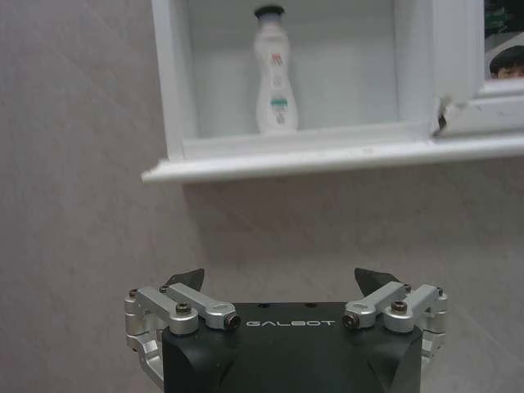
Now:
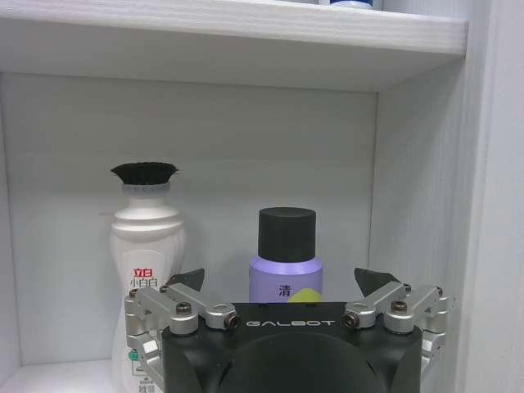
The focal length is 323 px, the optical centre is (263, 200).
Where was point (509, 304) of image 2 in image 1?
[457, 28]
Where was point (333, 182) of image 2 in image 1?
[367, 29]
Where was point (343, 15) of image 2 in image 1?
out of view
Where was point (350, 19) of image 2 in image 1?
out of view
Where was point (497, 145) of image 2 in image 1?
out of view
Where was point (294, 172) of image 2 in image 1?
[342, 26]
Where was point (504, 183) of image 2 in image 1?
out of view
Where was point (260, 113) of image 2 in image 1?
out of view
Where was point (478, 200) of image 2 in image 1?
out of view
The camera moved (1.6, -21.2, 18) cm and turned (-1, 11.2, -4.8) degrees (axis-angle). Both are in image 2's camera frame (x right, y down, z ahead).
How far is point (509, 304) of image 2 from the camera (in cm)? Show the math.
Same point in image 1: (457, 28)
Lens distortion: small
Corrected for the turn = (457, 28) rotated by (1, -11.2, 4.8) degrees = (393, 50)
Shift in y = 50 - 304 = -254 px
Pixels from centre = 50 - 200 = -150 px
Depth = (focal length * move down - pixels from centre * move ahead) / shift = (323 * (-21.2) - (-150) * 18) / (-254) = (-6847.6 - (-2700)) / (-254) = -4147.6 / (-254) = 16.3 cm
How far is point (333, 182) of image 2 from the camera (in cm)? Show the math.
Same point in image 1: (367, 29)
Lens distortion: small
Corrected for the turn = (367, 29) rotated by (1, -11.2, 4.8) degrees = (315, 36)
Shift in y = 36 - 182 = -146 px
Pixels from centre = 36 - 200 = -164 px
Depth = (focal length * move down - pixels from centre * move ahead) / shift = (323 * (-21.2) - (-164) * 18) / (-146) = (-6847.6 - (-2952)) / (-146) = -3895.6 / (-146) = 26.7 cm
